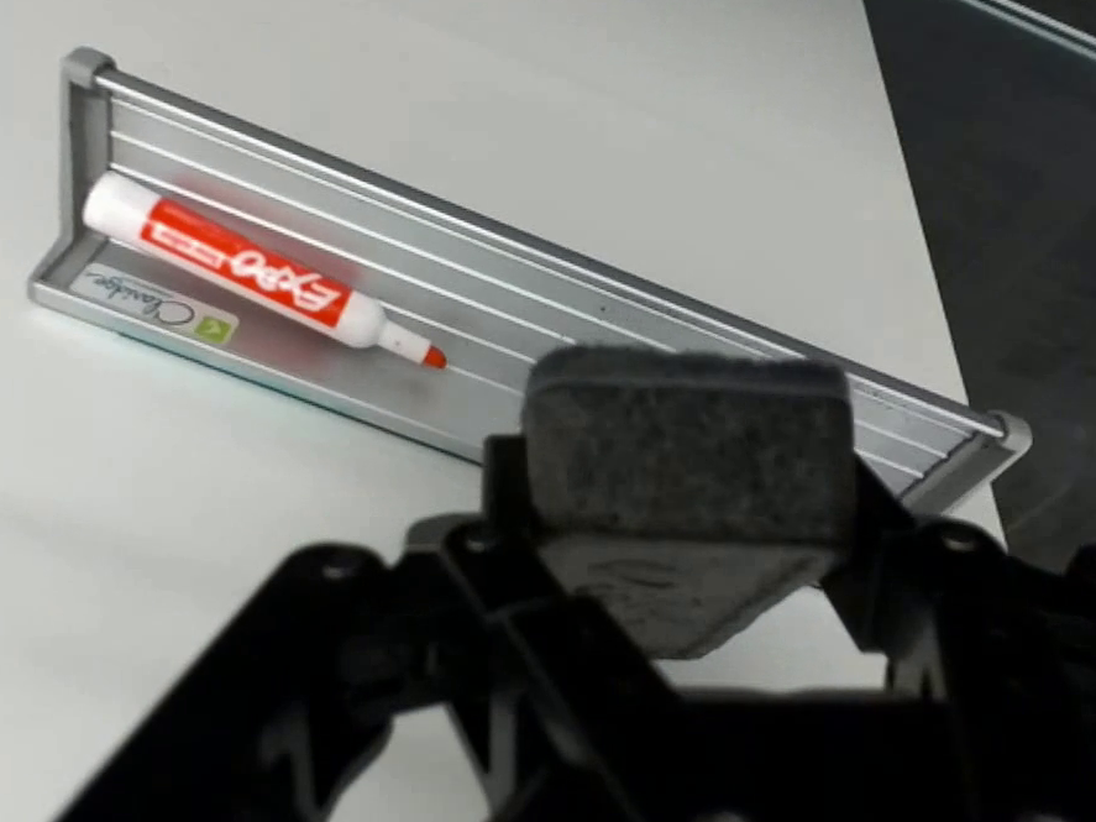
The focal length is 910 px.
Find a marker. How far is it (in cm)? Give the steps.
Position in the image: (253, 263)
Edges: (90, 195), (444, 366)
Span in pixels = √((444 - 90)² + (366 - 195)²) = 393 px
Actual span ≈ 11.8 cm
Distance from the camera = focal length × actual span / span in pixels = 910 × 11.8 / 393 = 27.3 cm
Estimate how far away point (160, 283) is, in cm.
29.4
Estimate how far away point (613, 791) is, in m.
0.074
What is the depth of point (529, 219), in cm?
42.7
